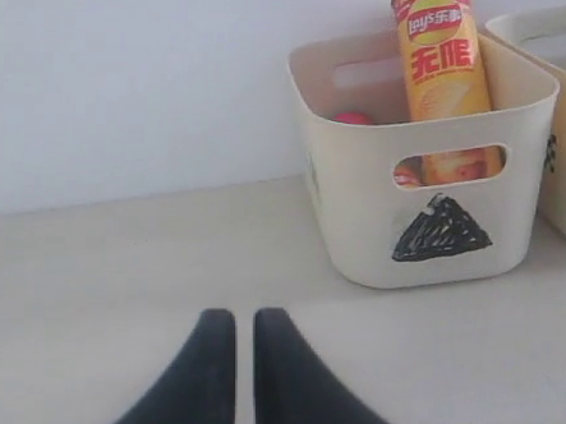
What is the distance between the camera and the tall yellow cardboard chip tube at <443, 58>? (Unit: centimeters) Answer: 53.9 cm
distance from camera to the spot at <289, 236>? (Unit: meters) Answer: 0.581 m
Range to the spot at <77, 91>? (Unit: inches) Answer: 24.0 in
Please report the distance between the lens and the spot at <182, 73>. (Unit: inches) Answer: 24.3 in
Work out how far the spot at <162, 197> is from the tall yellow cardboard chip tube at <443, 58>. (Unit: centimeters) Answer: 31.9 cm
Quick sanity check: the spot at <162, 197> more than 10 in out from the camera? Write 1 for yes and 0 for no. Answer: 1
